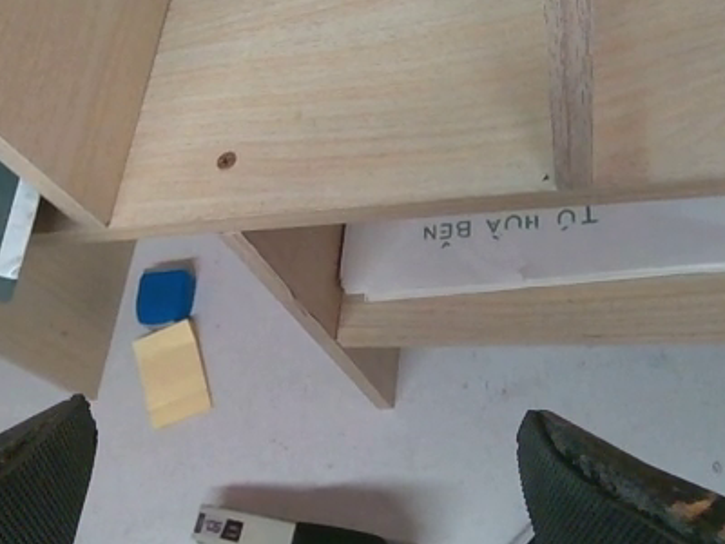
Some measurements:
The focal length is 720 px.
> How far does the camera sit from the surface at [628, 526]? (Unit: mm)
99
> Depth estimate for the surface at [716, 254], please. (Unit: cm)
32
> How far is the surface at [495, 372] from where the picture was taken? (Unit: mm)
475
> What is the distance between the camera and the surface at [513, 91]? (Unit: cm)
26
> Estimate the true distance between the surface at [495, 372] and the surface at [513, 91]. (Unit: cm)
25
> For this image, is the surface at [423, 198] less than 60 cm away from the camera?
Yep
